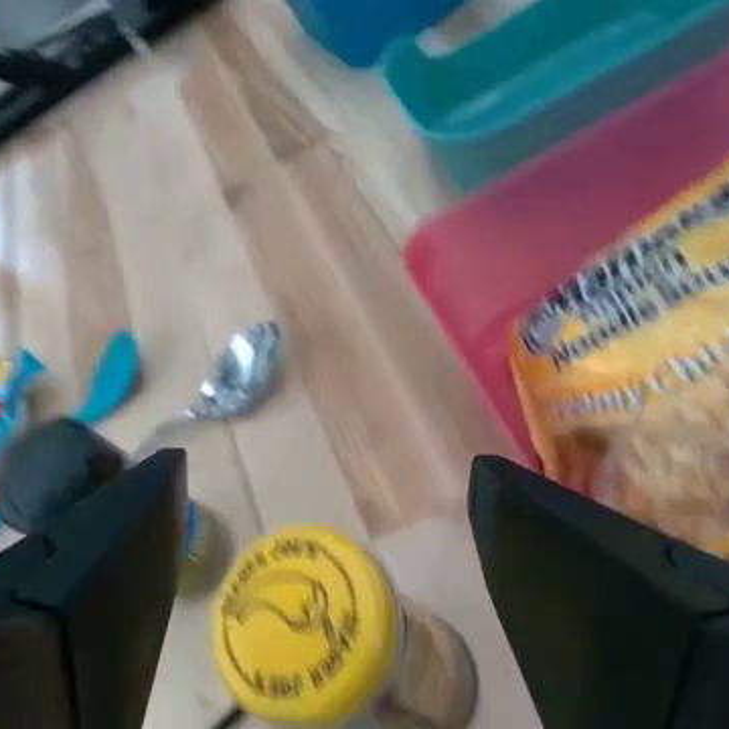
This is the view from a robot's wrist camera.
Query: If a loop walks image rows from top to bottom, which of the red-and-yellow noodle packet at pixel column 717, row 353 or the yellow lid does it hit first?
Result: the red-and-yellow noodle packet
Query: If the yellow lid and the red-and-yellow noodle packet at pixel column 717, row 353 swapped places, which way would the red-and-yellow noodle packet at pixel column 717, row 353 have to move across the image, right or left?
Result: left
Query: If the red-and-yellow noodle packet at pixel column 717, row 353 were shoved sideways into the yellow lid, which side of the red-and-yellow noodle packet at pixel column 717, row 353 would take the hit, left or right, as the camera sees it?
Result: left
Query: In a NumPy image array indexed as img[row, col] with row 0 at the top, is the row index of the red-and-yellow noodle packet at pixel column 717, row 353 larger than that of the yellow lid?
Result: no
